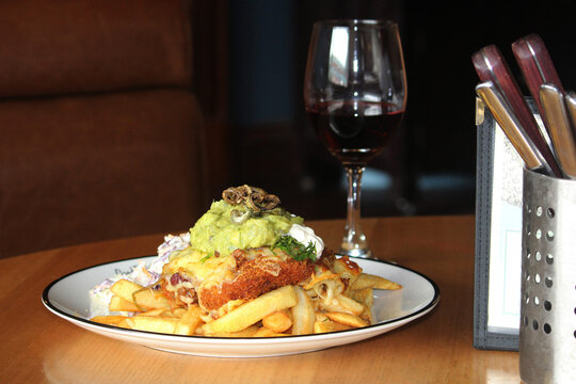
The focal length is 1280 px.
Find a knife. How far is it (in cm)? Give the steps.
Position in the image: (513, 100)
Edge pixels: (481, 49), (560, 176)
Size in pixels = sqrt((560 - 481)^2 + (176 - 49)^2) = 150 px
Real size ≈ 10.0 cm
Distance = focal length * real size / size in pixels = 1280 * 10.0 / 150 = 85.3 cm
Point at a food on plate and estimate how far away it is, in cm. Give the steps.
Position in the image: (241, 278)
Edge pixels: (92, 289), (399, 285)
Size in pixels = sqrt((399 - 92)^2 + (289 - 285)^2) = 307 px
Real size ≈ 22.6 cm
Distance = focal length * real size / size in pixels = 1280 * 22.6 / 307 = 94.2 cm
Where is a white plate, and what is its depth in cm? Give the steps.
Position in the image: (384, 314)
Edge pixels: (51, 310), (435, 304)
Size in pixels = sqrt((435 - 51)^2 + (310 - 304)^2) = 384 px
Real size ≈ 29.7 cm
Distance = focal length * real size / size in pixels = 1280 * 29.7 / 384 = 99.0 cm
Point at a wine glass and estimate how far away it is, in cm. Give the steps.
Position in the image: (355, 100)
Edge pixels: (353, 254), (355, 19)
Size in pixels = sqrt((355 - 353)^2 + (254 - 19)^2) = 235 px
Real size ≈ 21.7 cm
Distance = focal length * real size / size in pixels = 1280 * 21.7 / 235 = 118.2 cm
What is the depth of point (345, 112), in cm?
119.2
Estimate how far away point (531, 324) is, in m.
0.844
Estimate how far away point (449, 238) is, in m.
1.309
